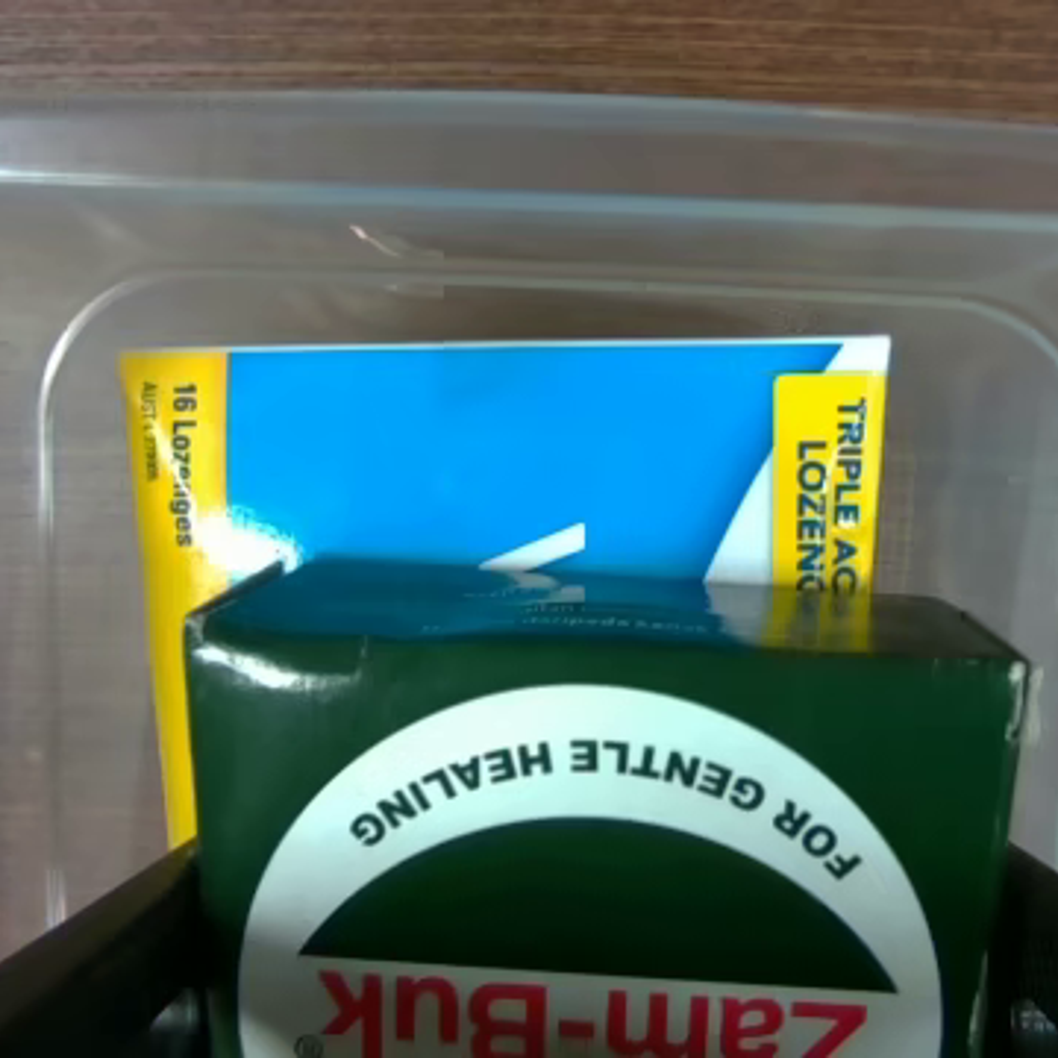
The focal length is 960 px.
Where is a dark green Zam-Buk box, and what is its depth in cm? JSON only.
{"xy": [609, 806], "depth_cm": 7.5}
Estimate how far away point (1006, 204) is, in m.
0.170
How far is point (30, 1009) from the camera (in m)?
0.059
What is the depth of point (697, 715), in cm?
7.4
